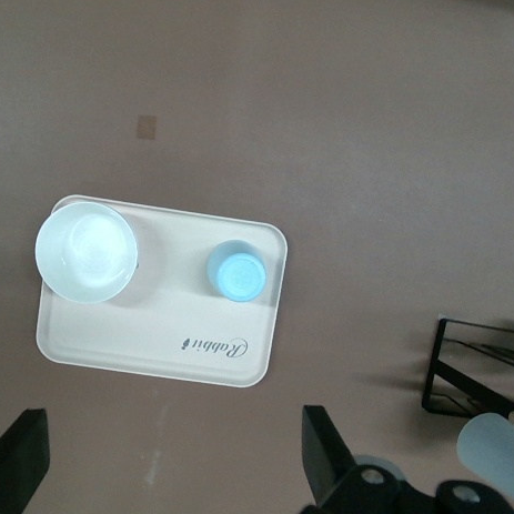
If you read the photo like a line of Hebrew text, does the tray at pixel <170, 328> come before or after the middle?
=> After.
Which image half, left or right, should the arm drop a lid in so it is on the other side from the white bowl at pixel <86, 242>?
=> Right.
